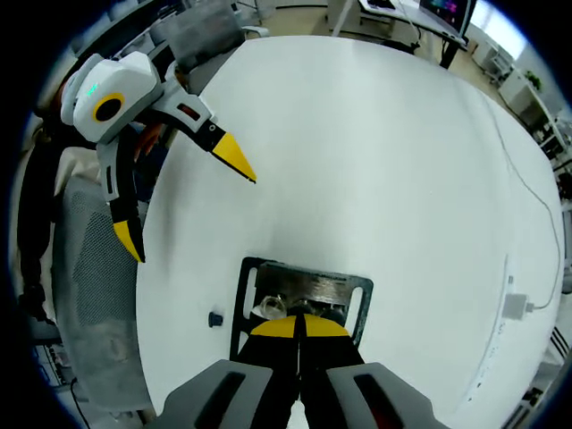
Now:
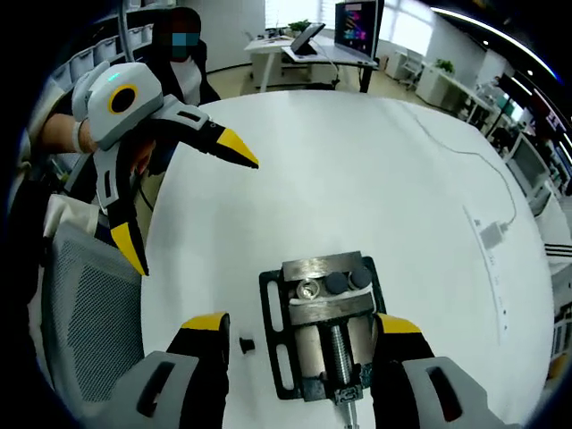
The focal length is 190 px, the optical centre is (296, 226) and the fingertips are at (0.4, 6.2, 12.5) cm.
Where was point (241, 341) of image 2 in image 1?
[211, 315]
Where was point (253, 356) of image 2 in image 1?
[218, 331]
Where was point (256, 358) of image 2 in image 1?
[221, 334]
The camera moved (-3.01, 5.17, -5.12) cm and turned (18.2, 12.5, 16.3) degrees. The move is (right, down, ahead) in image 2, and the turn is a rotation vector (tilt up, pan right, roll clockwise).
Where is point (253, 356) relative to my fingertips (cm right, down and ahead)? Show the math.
In image 1: (218, 331)
Lens distortion: large, but it mostly cancels out here
Corrected for the turn = (218, 331) rotated by (-18.2, -12.5, -16.3) degrees = (188, 492)
Disparity in y = 492 - 356 = 136 px
Pixels from centre = 492 - 226 = 266 px
Depth = (focal length × move down - pixels from centre × move ahead) / disparity = (190 × 5.17 - 266 × (-5.12)) / 136 = (982.3 - (-1361.92)) / 136 = 2344.22 / 136 = 17.2 cm
Right of the camera ≈ -4.8 cm
Down from the camera ≈ 14.5 cm
Offset = (right, down, depth) - fingertips = (-4.8, 14.5, 17.2) - (0.4, 6.2, 12.5) = (-5.2, 8.3, 4.7) cm
Would closing now pinch that exact spot? no
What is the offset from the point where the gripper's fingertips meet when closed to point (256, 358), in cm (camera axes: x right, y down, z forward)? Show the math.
In image 1: (221, 334)
Lens distortion: large, but it mostly cancels out here
Corrected for the turn = (221, 334) rotated by (-18.2, -12.5, -16.3) degrees = (194, 495)
Disparity in y = 495 - 358 = 137 px
Pixels from centre = 495 - 226 = 269 px
Depth = (focal length × move down - pixels from centre × move ahead) / disparity = (190 × 5.17 - 269 × (-5.12)) / 137 = (982.3 - (-1377.28)) / 137 = 2359.58 / 137 = 17.2 cm
Right of the camera ≈ -4.4 cm
Down from the camera ≈ 14.9 cm
Offset = (right, down, depth) - fingertips = (-4.4, 14.9, 17.2) - (0.4, 6.2, 12.5) = (-4.8, 8.7, 4.7) cm
Would closing now pinch that exact spot? no
